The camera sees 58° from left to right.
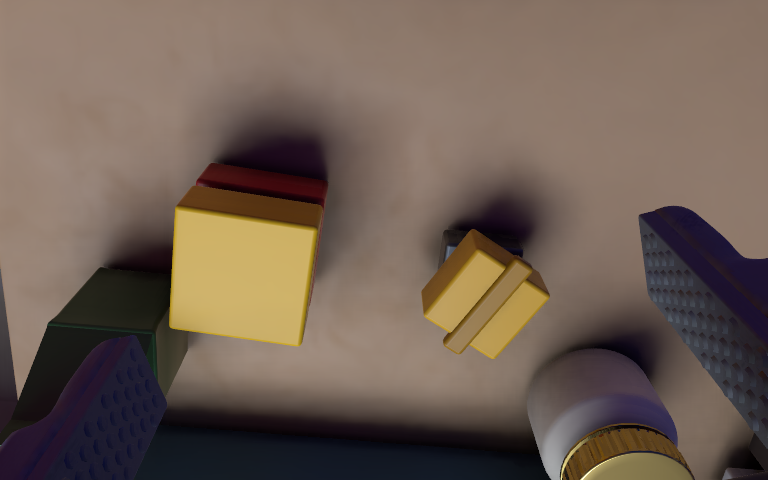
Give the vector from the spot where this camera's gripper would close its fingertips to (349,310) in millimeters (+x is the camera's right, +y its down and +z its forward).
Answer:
(-18, 19, 192)

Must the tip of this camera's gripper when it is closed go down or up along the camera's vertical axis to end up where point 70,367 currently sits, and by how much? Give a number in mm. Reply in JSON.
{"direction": "down", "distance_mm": 34}

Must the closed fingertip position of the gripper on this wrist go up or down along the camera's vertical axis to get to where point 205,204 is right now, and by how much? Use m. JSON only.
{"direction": "up", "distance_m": 0.030}

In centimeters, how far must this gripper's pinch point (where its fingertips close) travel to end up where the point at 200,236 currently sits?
13.5

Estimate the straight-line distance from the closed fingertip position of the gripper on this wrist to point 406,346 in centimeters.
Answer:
20.4

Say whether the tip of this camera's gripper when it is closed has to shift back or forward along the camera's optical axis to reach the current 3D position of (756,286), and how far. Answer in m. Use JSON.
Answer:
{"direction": "back", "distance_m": 0.045}

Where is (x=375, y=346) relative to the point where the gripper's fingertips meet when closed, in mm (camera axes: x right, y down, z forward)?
(-5, 38, 200)

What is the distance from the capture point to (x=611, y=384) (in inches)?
12.58

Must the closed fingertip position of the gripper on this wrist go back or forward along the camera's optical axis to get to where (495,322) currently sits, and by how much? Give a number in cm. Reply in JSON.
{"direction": "forward", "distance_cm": 14.6}

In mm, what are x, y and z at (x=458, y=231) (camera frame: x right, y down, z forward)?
(35, -4, 324)

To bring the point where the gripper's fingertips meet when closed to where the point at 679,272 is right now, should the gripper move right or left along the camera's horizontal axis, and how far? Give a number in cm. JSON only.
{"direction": "right", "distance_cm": 5.2}

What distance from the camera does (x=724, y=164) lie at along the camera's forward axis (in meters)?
0.314

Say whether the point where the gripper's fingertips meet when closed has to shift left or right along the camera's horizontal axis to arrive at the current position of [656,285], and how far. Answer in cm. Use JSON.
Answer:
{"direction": "right", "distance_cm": 5.5}

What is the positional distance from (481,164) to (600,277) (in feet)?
0.276

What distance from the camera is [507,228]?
0.326 metres

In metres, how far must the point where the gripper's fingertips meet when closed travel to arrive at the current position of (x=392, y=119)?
0.169

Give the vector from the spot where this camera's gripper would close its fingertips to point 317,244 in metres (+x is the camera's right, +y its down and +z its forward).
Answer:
(-0.029, -0.015, 0.133)

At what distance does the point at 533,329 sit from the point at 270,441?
151mm

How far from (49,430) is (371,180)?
0.692 ft

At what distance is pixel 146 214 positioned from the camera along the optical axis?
32.3cm
